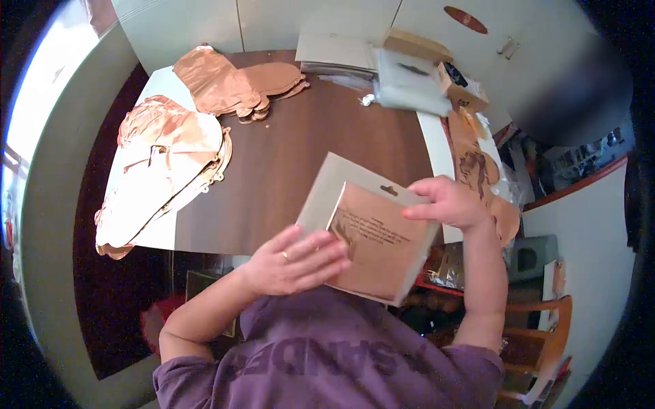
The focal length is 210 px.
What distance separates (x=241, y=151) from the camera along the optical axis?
1.293 feet

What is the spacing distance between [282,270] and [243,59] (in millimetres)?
580

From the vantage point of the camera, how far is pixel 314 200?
26.7cm

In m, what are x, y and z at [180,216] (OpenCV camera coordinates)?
(-0.278, 0.036, 0.340)

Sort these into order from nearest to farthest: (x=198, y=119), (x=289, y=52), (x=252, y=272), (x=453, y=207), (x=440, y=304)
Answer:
(x=453, y=207), (x=252, y=272), (x=198, y=119), (x=289, y=52), (x=440, y=304)

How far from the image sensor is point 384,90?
0.475 metres

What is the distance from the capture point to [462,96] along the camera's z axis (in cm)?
49.3

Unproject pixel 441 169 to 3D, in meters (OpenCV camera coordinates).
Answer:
(0.289, -0.070, 0.449)

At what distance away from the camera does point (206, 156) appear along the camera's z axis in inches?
14.80

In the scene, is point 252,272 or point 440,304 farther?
point 440,304

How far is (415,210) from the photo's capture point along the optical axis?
10.31 inches

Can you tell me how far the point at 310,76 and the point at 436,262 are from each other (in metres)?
0.779

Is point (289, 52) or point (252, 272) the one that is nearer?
point (252, 272)

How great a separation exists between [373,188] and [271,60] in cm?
46.8

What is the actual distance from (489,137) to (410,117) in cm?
33.9

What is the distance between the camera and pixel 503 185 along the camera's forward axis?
0.462 m

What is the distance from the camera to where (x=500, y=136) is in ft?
1.950

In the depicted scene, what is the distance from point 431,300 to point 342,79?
31.92 inches

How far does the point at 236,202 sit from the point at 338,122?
0.900ft

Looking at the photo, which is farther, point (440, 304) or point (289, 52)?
point (440, 304)

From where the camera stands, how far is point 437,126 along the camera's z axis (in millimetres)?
488

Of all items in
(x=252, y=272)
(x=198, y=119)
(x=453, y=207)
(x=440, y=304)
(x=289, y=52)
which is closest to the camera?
(x=453, y=207)

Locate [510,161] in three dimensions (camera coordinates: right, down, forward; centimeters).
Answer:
(67.1, -13.1, 51.0)
